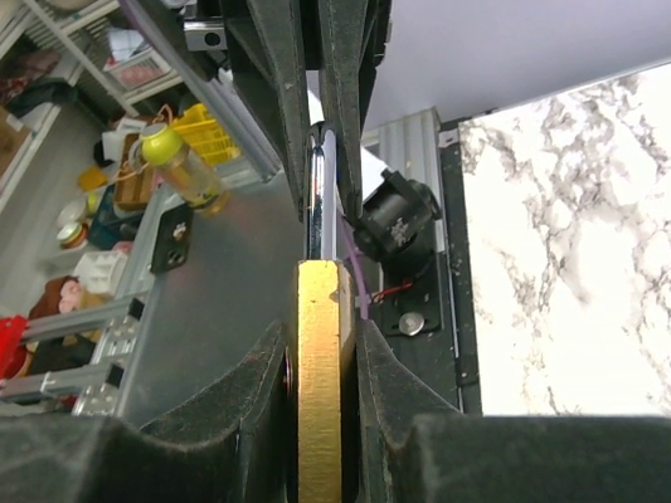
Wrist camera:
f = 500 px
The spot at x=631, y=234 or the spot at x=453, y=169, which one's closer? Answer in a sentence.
Depth-wise, of the spot at x=453, y=169 and the spot at x=631, y=234, the nearer is the spot at x=631, y=234.

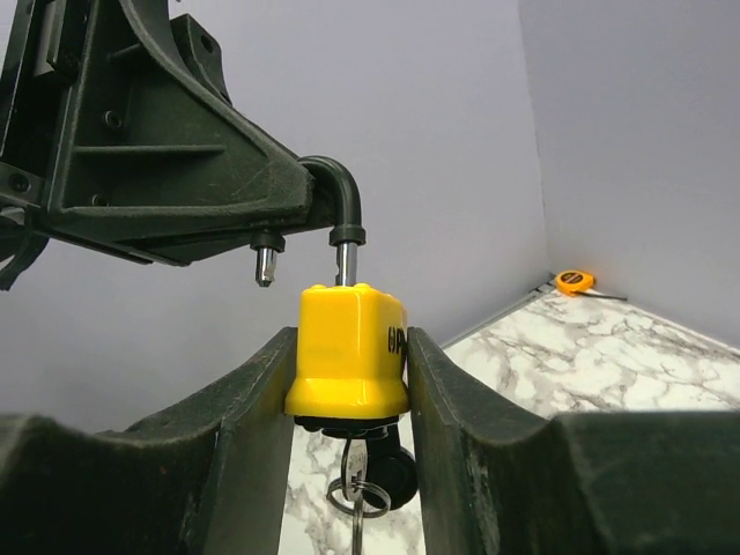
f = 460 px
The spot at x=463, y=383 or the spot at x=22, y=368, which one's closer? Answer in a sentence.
Depth-wise, of the spot at x=22, y=368 and the spot at x=463, y=383, the nearer is the spot at x=463, y=383.

